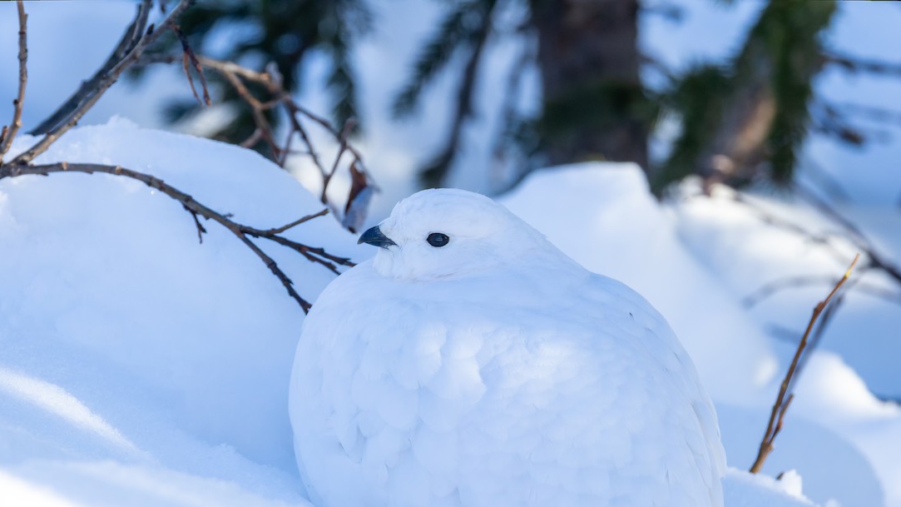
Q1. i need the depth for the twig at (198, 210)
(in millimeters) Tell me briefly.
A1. Maybe 611 mm.

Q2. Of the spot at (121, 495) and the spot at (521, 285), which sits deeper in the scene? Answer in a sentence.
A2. The spot at (521, 285), it's more distant.

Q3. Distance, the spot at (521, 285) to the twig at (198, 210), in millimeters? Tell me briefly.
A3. Just about 138 mm.

